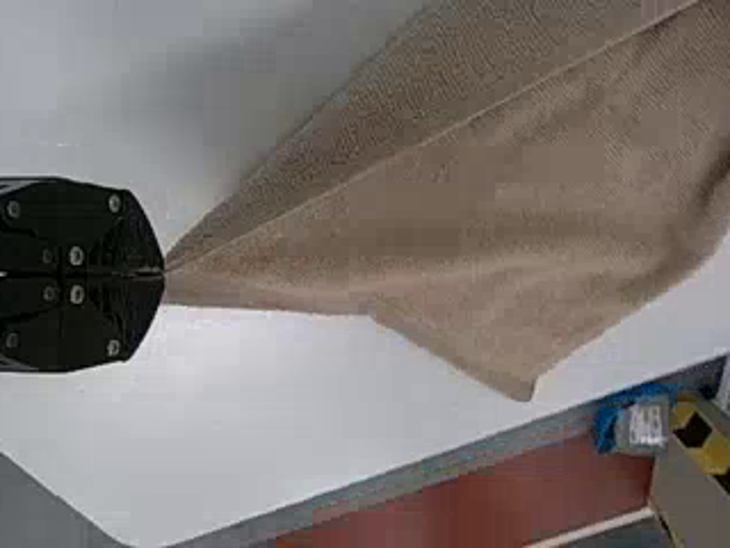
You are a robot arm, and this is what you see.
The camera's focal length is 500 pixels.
<question>camera to the towel at column 477, row 229 longer than camera to the point at column 530, row 375?</question>
<answer>no</answer>
<question>Compute the depth of the point at column 398, row 496 in camera coordinates. Use cm.</question>
<answer>201.4 cm</answer>
<question>Guess how far the point at column 411, row 514 is from the lens. Use cm.</question>
<answer>211.7 cm</answer>
<question>Is the point at column 249, row 165 more distant from the camera than 20 cm?</question>
<answer>yes</answer>
<question>Checking: how far is the point at column 3, row 407 from my camera right now, in cm?</question>
<answer>30.4 cm</answer>
